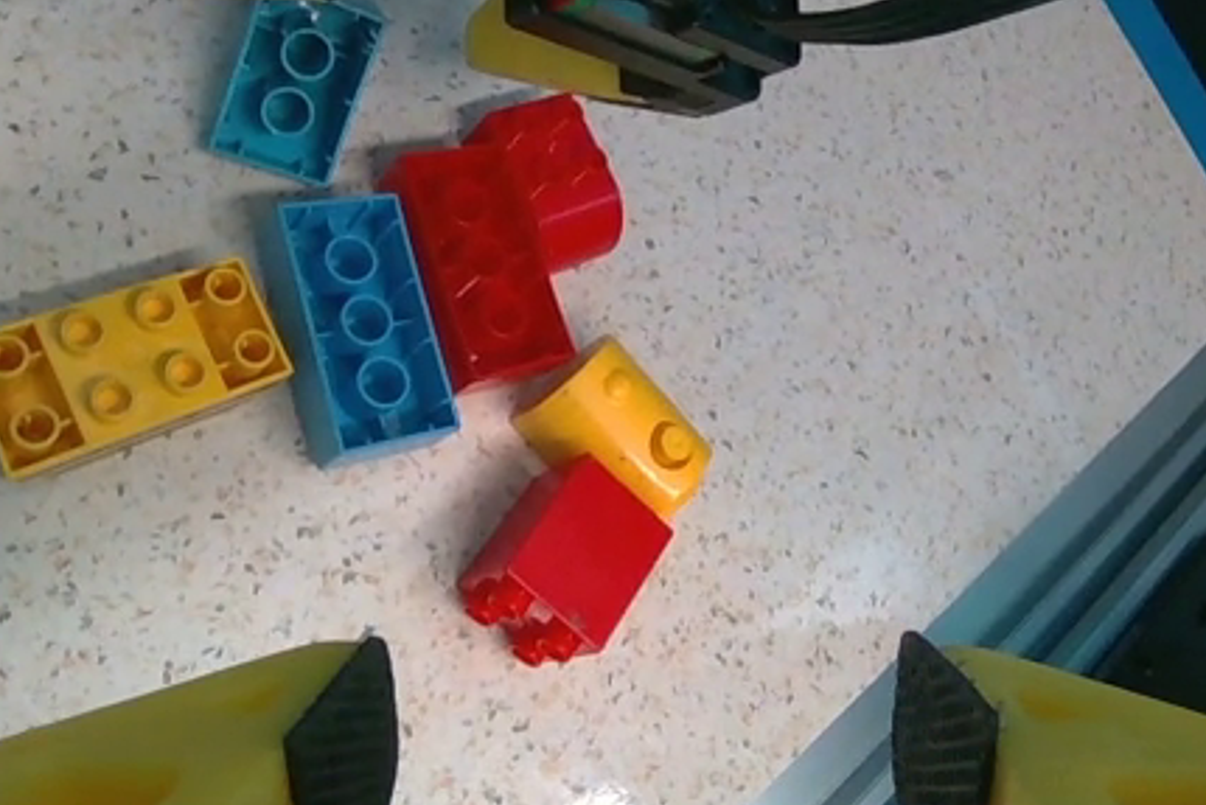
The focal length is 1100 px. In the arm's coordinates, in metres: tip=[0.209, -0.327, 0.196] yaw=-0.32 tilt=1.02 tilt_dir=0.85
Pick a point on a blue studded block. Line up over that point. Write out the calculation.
Blue studded block: at (366, 323)
Going straight down, the gripper lands at: (196, 753)
Error right in the image ≈ 0.021 m
Error up in the image ≈ 0.101 m
Image right, in the arm's axes = (cos(yaw), sin(yaw)) = (cos(-0.32), sin(-0.32)) = (0.949, -0.315)
Image up, in the arm's axes = (-sin(yaw), cos(yaw)) = (0.315, 0.949)
Move = error right × image right + error up × image up = 0.021 × (0.949, -0.315) + 0.101 × (0.315, 0.949) = (0.052, 0.089) m
Target = tip + move = (0.209, -0.327) + (0.052, 0.089) = (0.261, -0.238) m
Distance to move = √(0.052² + 0.089²) = 0.103 m
Lined up to begin with (within 0.02 m)? 0.103 ≥ 0.02, so no
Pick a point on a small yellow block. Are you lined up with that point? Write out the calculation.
Small yellow block: at (618, 424)
Going straight down, the gripper lands at: (196, 753)
Error right in the image ≈ 0.087 m
Error up in the image ≈ 0.083 m
Image right, in the arm's axes = (cos(yaw), sin(yaw)) = (cos(-0.32), sin(-0.32)) = (0.949, -0.315)
Image up, in the arm's axes = (-sin(yaw), cos(yaw)) = (0.315, 0.949)
Move = error right × image right + error up × image up = 0.087 × (0.949, -0.315) + 0.083 × (0.315, 0.949) = (0.109, 0.051) m
Target = tip + move = (0.209, -0.327) + (0.109, 0.051) = (0.318, -0.276) m
Distance to move = √(0.109² + 0.051²) = 0.120 m
Lined up (within 0.02 m)? 0.120 ≥ 0.02, so no
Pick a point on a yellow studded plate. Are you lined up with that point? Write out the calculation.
Yellow studded plate: at (122, 366)
Going straight down, the gripper lands at: (196, 753)
Error right in the image ≈ -0.032 m
Error up in the image ≈ 0.078 m
Image right, in the arm's axes = (cos(yaw), sin(yaw)) = (cos(-0.32), sin(-0.32)) = (0.949, -0.315)
Image up, in the arm's axes = (-sin(yaw), cos(yaw)) = (0.315, 0.949)
Move = error right × image right + error up × image up = -0.032 × (0.949, -0.315) + 0.078 × (0.315, 0.949) = (-0.006, 0.084) m
Target = tip + move = (0.209, -0.327) + (-0.006, 0.084) = (0.203, -0.243) m
Distance to move = √((-0.006)² + 0.084²) = 0.084 m
Lined up (within 0.02 m)? 0.084 ≥ 0.02, so no
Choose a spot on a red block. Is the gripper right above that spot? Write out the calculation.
Red block: at (567, 559)
Going straight down, the gripper lands at: (196, 753)
Error right in the image ≈ 0.072 m
Error up in the image ≈ 0.045 m
Image right, in the arm's axes = (cos(yaw), sin(yaw)) = (cos(-0.32), sin(-0.32)) = (0.949, -0.315)
Image up, in the arm's axes = (-sin(yaw), cos(yaw)) = (0.315, 0.949)
Move = error right × image right + error up × image up = 0.072 × (0.949, -0.315) + 0.045 × (0.315, 0.949) = (0.083, 0.020) m
Target = tip + move = (0.209, -0.327) + (0.083, 0.020) = (0.292, -0.307) m
Distance to move = √(0.083² + 0.020²) = 0.085 m
Lined up (within 0.02 m)? 0.085 ≥ 0.02, so no
